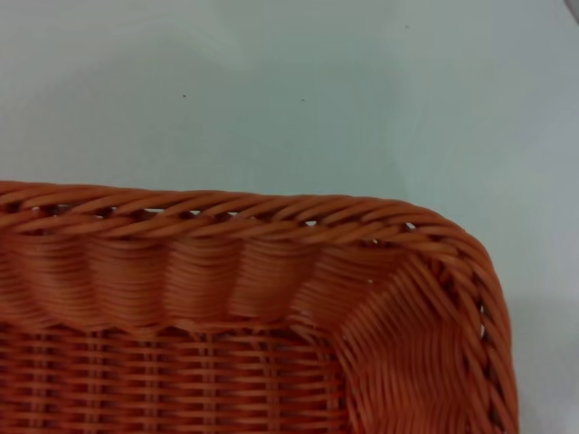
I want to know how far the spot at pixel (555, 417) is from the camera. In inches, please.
About 10.7 in

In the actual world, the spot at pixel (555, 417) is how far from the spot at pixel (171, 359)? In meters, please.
About 0.188 m

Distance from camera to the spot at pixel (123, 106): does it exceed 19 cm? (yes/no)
Yes

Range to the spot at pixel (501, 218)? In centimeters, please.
About 29.4 cm

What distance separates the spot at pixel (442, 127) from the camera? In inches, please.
About 11.8 in

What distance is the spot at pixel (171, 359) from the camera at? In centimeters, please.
About 23.9 cm

